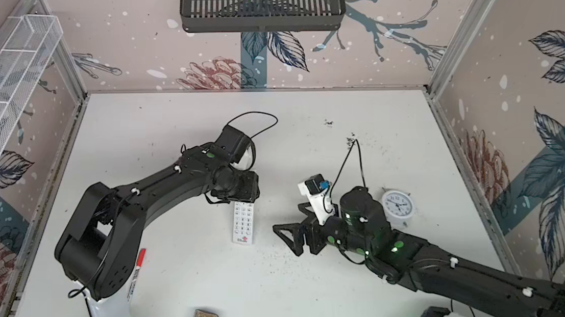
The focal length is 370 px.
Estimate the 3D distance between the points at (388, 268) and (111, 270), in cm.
43.5
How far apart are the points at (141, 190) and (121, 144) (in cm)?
61.7
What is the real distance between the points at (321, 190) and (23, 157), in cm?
78.2
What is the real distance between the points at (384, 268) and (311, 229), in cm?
14.5
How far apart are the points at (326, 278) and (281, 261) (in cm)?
10.7
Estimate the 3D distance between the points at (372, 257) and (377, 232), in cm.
4.4
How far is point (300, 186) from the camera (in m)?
0.747
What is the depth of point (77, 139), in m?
1.142
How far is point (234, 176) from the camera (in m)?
0.784
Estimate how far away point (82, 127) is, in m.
1.177
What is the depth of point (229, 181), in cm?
76.7
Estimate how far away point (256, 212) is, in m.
0.953
